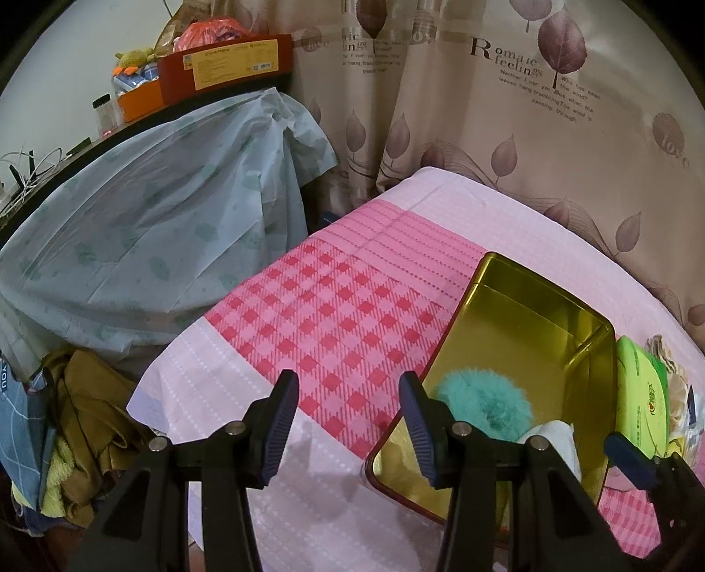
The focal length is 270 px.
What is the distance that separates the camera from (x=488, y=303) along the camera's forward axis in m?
0.262

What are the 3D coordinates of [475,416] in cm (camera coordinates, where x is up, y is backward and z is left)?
(-7.9, -15.7, -8.7)

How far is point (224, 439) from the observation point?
70 millimetres

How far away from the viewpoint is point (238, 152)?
21.96 inches

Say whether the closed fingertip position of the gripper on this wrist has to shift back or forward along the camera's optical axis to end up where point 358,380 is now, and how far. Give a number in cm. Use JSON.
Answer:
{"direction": "forward", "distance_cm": 8.1}

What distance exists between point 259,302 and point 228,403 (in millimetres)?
106

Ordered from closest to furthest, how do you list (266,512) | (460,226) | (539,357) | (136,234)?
(266,512) → (539,357) → (460,226) → (136,234)

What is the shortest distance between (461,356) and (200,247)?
0.628 m

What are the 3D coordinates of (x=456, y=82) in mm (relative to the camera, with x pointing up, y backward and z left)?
(410, -350, -204)

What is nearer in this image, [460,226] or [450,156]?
[460,226]

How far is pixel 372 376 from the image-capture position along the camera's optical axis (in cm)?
21.4

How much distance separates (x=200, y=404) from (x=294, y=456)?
3.61 inches

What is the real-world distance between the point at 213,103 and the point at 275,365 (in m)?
0.613

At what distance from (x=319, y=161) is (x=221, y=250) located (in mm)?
383

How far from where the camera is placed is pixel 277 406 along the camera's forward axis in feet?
0.297

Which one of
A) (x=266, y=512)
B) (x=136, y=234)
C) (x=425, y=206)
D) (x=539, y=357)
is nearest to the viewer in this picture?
(x=266, y=512)

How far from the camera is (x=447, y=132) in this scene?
1.460 ft

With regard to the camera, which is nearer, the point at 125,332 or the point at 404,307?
the point at 404,307

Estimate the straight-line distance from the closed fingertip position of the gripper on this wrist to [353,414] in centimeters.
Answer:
8.1

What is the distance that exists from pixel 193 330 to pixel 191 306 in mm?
443

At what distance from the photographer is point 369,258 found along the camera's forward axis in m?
0.305

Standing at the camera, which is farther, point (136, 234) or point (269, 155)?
point (269, 155)

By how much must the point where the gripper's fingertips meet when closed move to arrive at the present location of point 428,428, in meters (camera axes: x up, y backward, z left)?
(-0.007, 0.052, -0.027)

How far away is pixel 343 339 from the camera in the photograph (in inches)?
9.26

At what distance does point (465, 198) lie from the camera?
41.2cm

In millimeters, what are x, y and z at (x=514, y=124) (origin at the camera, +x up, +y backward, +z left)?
(319, -340, -303)

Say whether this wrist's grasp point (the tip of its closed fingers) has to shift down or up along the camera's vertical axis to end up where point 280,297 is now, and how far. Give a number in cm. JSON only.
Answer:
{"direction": "up", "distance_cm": 3.8}
